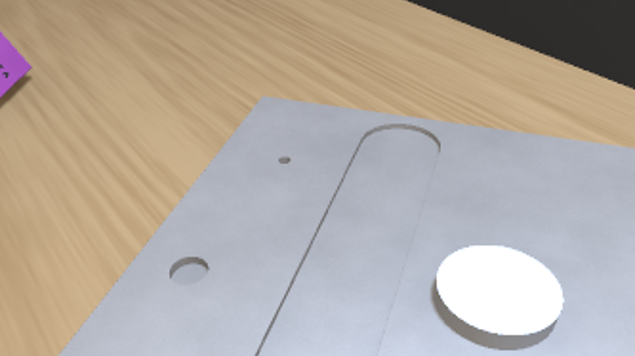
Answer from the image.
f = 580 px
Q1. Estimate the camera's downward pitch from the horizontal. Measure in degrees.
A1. 37

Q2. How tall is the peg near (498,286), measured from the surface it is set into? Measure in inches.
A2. 0.3

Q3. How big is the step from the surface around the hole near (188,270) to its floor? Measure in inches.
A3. 0.2

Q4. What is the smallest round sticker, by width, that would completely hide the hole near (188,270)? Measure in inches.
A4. 0.7

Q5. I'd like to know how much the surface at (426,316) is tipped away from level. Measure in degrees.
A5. 1

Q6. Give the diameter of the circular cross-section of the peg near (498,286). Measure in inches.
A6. 1.8

